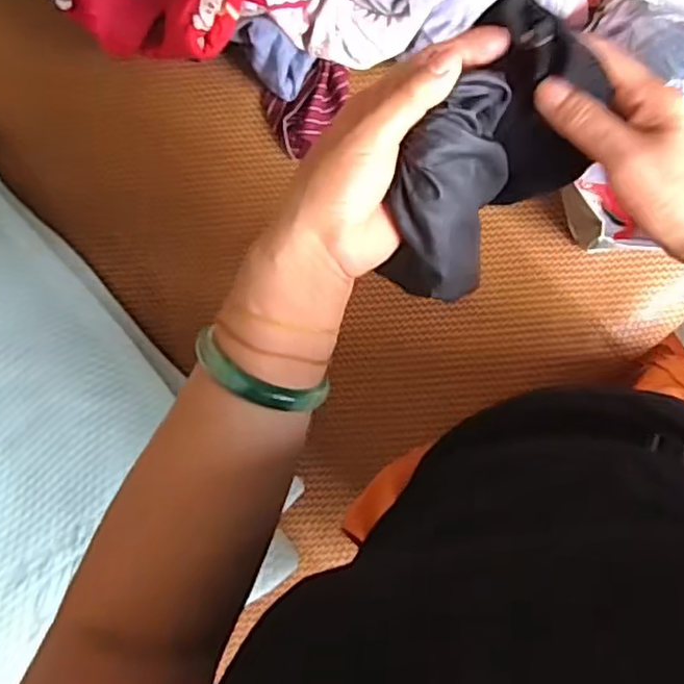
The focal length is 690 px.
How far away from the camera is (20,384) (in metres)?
0.82

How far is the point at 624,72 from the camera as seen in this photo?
1.003 ft

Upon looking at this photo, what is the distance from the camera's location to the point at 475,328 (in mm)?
834

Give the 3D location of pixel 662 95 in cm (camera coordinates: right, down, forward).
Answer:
(15.5, -11.9, 29.7)

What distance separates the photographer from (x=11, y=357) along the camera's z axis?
82.1 centimetres

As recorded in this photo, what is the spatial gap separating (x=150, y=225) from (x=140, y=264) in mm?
54

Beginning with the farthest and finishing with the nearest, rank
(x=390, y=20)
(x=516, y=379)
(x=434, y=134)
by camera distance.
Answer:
(x=516, y=379) → (x=390, y=20) → (x=434, y=134)

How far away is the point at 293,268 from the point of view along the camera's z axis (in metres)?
0.34

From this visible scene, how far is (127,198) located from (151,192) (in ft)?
0.10

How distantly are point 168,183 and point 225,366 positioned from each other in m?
0.64

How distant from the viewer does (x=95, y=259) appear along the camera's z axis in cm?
96.8

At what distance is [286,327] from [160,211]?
0.64 meters

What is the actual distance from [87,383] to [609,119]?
2.220 ft

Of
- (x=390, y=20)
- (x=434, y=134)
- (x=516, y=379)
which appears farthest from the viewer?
(x=516, y=379)

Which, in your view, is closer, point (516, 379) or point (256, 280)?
point (256, 280)

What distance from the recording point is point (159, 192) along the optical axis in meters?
0.92

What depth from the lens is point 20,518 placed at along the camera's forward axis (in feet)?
2.67

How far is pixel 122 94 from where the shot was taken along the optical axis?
863mm

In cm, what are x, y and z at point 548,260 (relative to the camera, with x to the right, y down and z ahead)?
(25.0, -9.9, 79.7)

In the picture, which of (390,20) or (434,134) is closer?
(434,134)

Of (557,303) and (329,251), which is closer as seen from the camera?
(329,251)

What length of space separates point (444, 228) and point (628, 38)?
49.0cm

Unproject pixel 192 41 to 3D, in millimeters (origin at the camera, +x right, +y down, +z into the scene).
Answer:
(-171, -350, 780)
